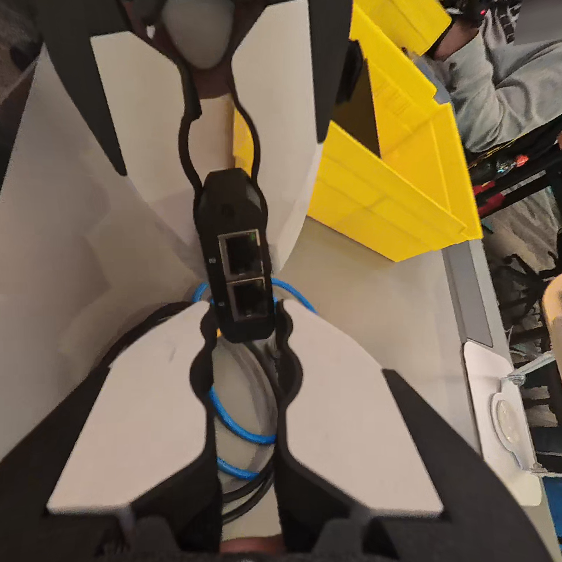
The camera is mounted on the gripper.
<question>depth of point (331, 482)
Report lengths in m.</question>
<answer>About 0.063 m</answer>
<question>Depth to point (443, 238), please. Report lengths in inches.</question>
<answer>About 17.8 in</answer>
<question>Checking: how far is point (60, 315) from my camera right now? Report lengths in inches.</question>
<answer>About 8.3 in</answer>
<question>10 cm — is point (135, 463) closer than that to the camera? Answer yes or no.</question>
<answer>Yes</answer>
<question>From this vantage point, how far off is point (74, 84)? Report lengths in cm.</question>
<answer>About 12.4 cm</answer>
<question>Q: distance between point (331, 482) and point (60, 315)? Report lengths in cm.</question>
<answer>About 20.8 cm</answer>
